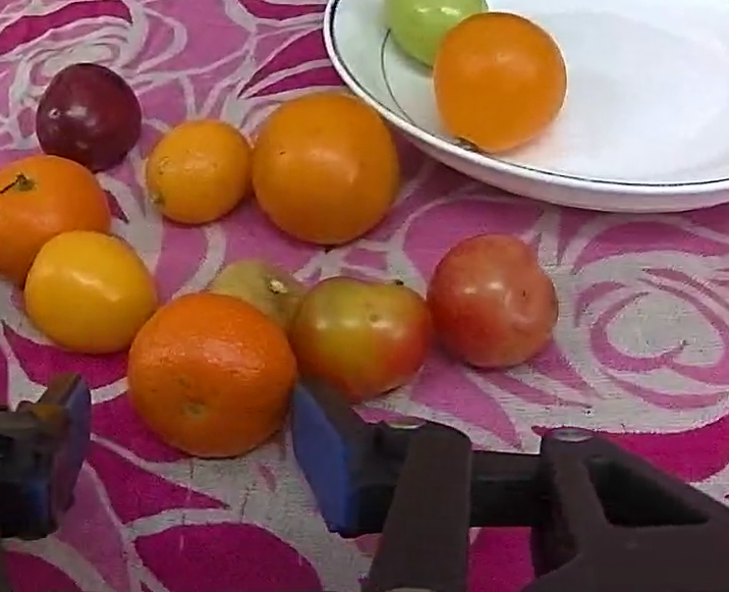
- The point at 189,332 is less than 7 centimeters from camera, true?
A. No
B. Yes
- A
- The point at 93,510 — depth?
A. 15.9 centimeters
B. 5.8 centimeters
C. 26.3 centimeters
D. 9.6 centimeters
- A
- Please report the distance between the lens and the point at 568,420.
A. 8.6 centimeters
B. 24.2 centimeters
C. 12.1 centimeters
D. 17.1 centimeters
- D
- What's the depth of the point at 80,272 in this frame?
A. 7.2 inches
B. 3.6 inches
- A
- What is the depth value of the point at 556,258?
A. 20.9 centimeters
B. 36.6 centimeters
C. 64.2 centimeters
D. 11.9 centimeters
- A
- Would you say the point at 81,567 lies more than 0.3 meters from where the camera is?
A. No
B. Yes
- A
